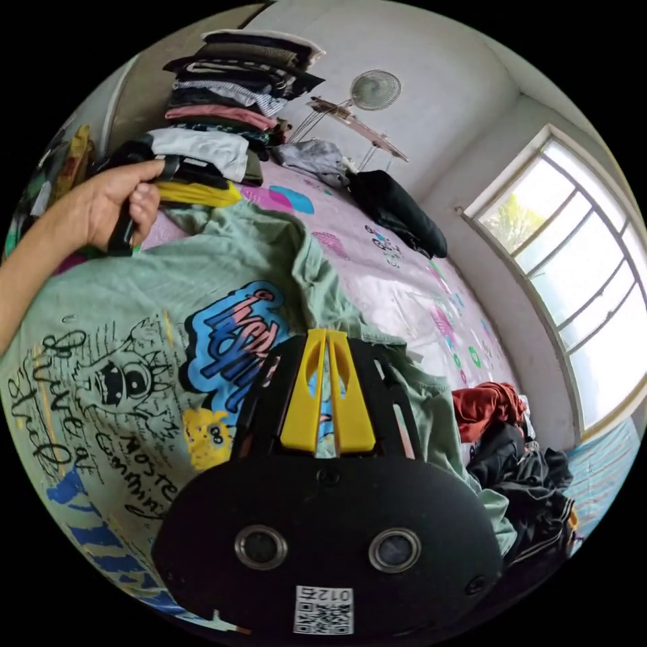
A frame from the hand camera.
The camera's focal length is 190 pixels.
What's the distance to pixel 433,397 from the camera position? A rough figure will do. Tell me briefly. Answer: About 32 centimetres.
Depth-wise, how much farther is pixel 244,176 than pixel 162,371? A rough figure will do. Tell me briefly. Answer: Looks like 25 centimetres.
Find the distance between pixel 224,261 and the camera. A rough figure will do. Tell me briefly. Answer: Pixel 224,261 sits about 25 centimetres away.
